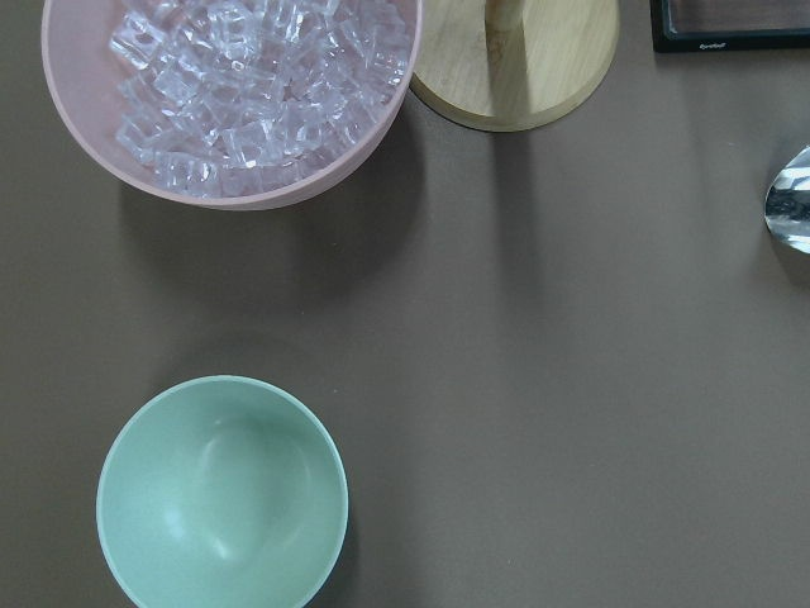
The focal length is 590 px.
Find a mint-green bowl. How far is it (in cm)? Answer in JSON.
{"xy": [223, 499], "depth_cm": 36.7}
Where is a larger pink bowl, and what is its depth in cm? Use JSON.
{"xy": [82, 72], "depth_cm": 32.2}
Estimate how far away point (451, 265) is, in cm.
37.8
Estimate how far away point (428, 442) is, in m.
0.366
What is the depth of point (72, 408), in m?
0.378
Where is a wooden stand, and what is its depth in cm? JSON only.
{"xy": [504, 63], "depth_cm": 38.1}
